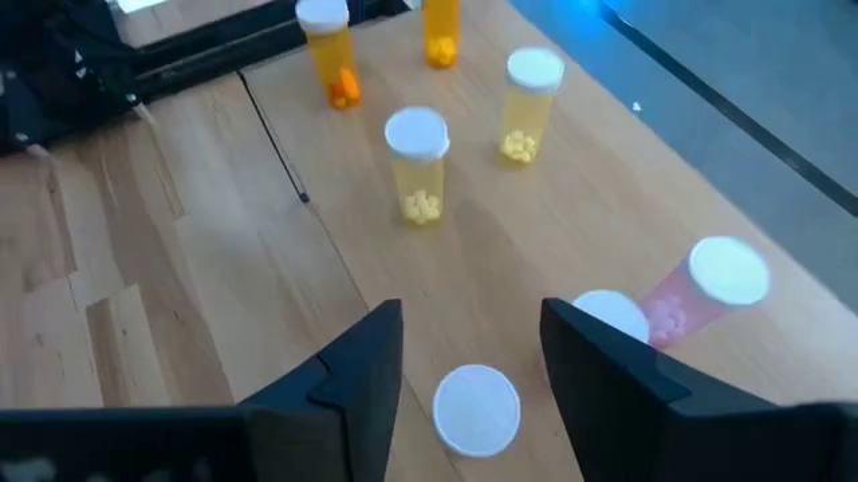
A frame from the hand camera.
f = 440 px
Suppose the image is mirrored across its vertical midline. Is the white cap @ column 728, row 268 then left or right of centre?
left
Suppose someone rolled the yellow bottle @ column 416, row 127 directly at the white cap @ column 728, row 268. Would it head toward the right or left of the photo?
right
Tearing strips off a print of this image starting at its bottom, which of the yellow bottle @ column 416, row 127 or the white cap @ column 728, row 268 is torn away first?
the white cap
